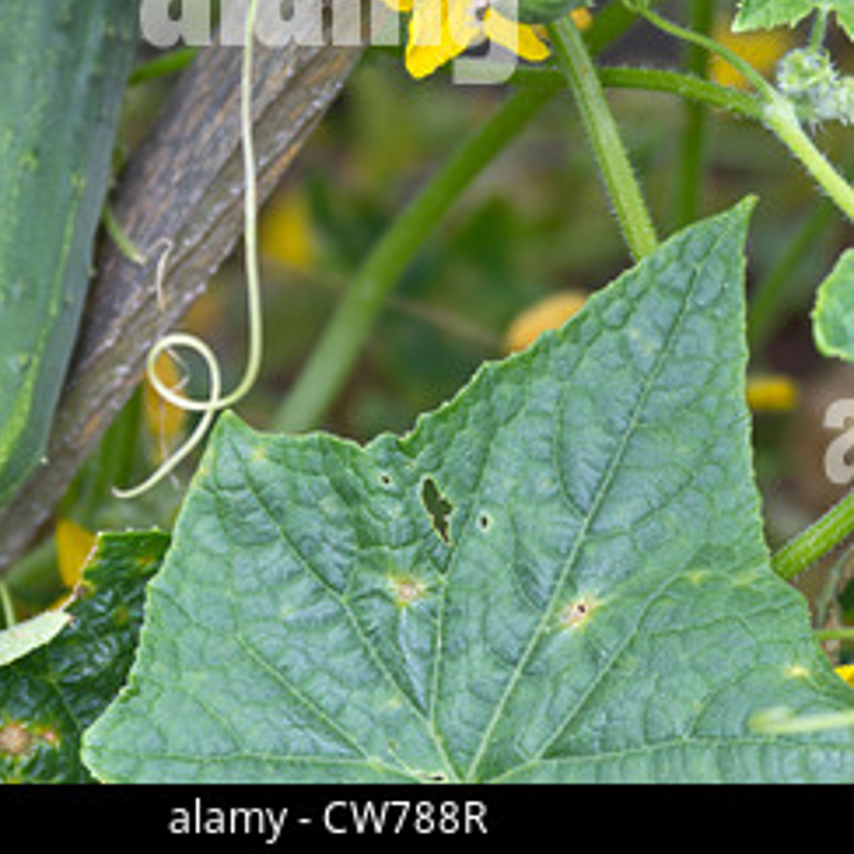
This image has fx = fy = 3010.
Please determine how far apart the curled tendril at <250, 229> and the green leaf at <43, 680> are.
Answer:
9 centimetres.
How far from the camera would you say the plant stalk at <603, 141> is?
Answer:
53 centimetres.
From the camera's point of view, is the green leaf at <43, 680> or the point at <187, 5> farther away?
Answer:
The point at <187, 5>.
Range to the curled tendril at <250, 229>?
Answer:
54 centimetres.
